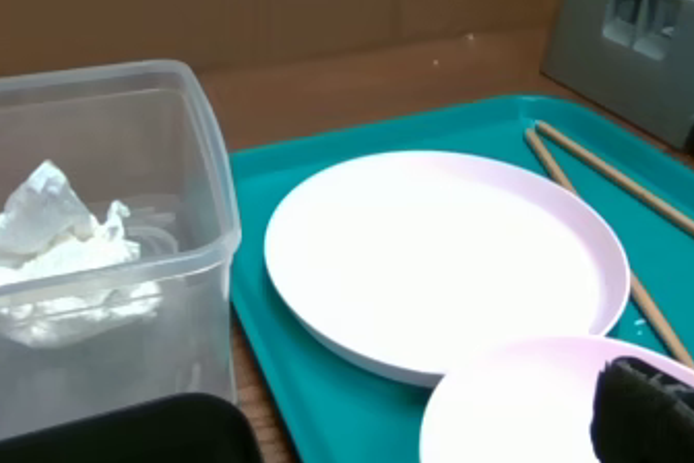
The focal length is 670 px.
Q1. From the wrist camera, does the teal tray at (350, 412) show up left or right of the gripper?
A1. right

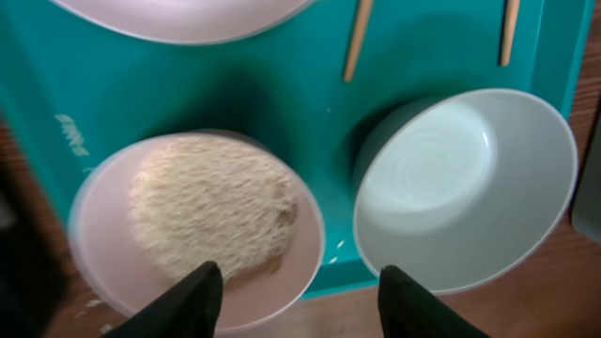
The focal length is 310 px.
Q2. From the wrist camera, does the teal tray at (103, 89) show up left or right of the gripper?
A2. left

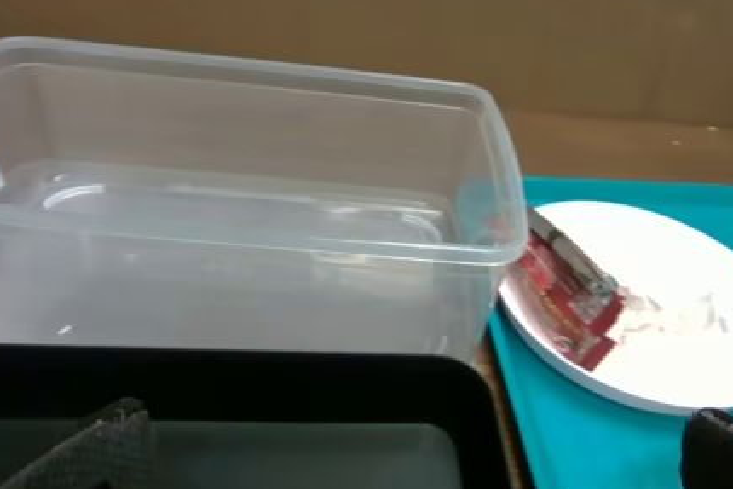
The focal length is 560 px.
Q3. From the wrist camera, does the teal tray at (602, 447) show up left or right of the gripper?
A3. right

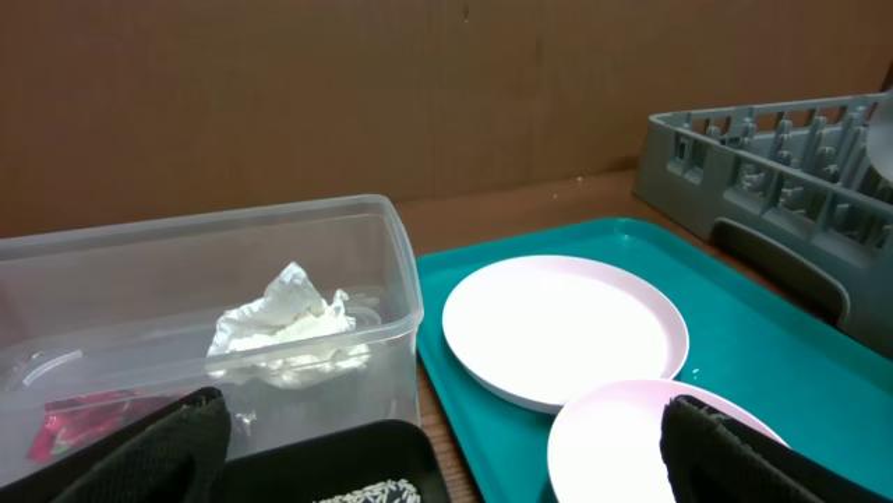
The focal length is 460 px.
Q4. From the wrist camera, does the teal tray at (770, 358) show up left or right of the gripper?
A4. right

